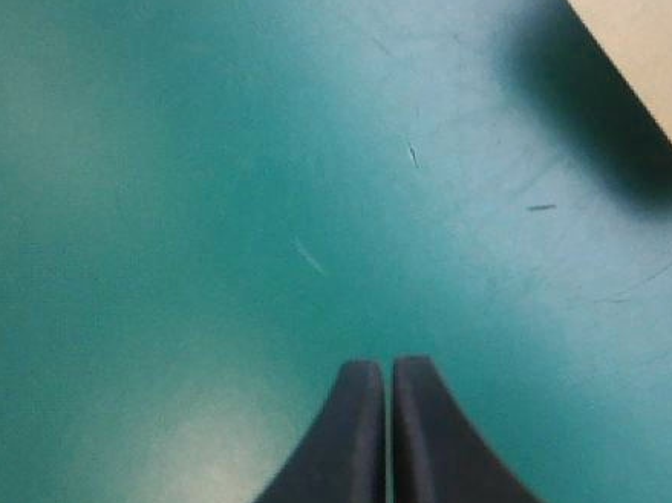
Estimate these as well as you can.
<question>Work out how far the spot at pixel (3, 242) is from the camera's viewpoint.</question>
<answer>32.0 centimetres</answer>
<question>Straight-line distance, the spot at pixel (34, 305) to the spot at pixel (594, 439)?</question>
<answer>22.0 centimetres</answer>
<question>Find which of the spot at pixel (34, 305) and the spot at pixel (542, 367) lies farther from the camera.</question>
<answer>the spot at pixel (34, 305)</answer>
